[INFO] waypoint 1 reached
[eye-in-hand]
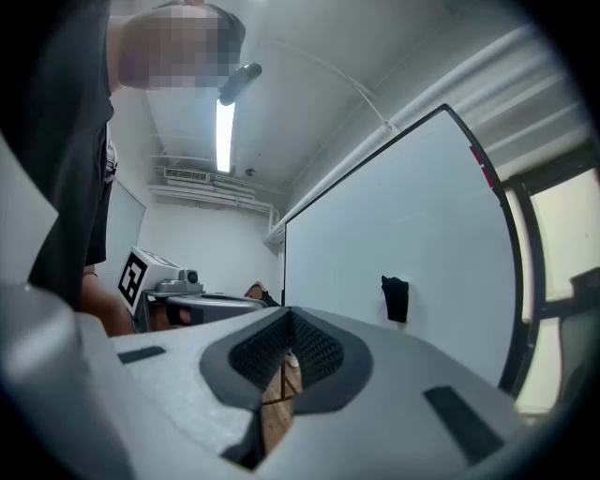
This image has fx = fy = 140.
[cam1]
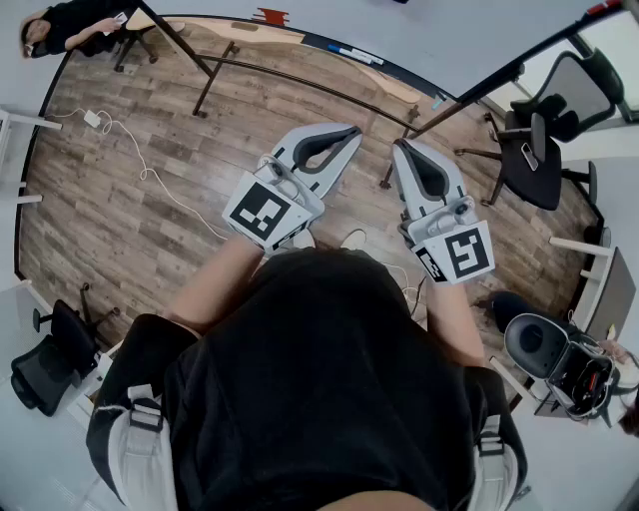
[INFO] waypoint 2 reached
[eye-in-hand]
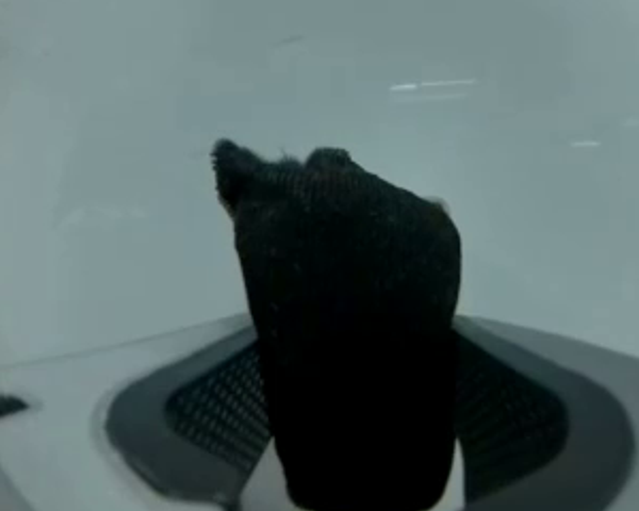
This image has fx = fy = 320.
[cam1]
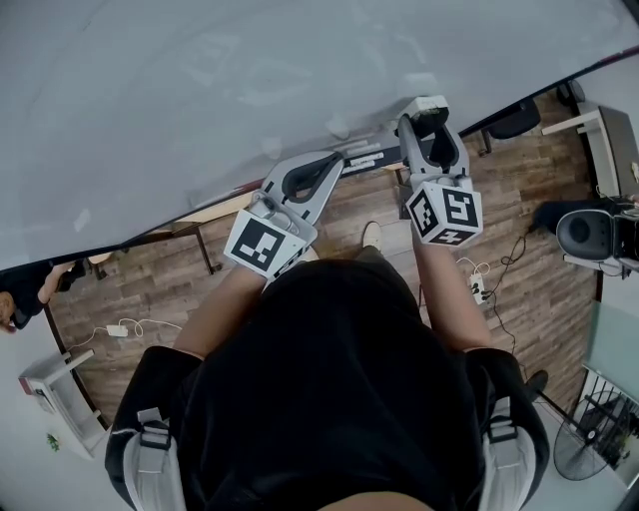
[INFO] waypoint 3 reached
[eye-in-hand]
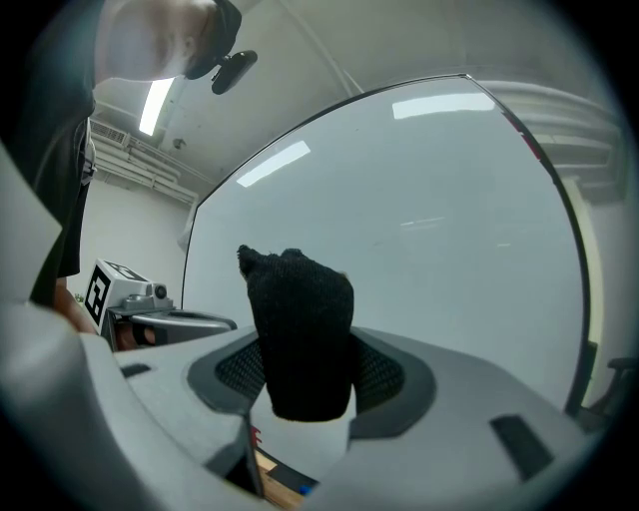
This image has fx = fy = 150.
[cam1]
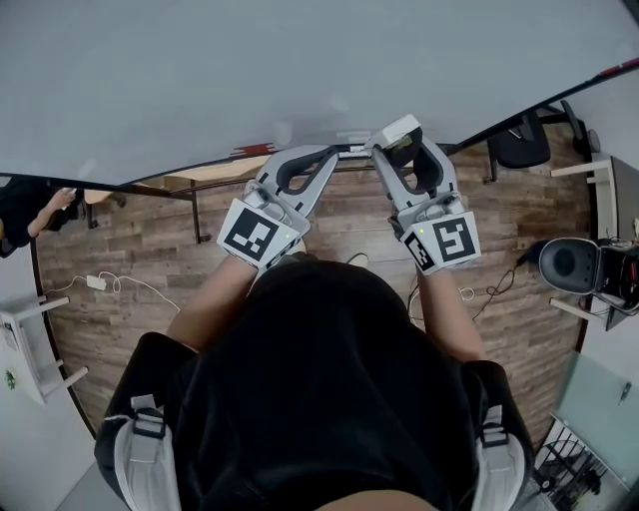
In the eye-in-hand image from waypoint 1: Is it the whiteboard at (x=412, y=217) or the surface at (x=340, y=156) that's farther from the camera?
the surface at (x=340, y=156)

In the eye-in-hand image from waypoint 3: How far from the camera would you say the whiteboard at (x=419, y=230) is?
0.20 m

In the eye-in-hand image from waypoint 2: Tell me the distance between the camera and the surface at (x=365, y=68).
0.14 m

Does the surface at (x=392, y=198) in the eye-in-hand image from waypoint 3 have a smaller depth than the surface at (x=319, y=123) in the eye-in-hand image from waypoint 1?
yep

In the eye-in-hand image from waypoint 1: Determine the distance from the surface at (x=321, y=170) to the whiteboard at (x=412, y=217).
2.44 m

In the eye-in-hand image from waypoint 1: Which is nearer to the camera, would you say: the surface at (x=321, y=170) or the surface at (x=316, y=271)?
the surface at (x=316, y=271)

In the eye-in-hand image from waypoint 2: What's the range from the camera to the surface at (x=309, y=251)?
0.09 m

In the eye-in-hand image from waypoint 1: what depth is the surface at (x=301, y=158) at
2.79 m

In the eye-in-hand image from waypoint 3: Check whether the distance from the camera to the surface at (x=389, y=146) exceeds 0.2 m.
yep

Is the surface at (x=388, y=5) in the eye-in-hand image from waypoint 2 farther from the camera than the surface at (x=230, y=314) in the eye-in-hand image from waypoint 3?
nope

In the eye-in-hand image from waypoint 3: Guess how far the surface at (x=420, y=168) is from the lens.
0.21 m

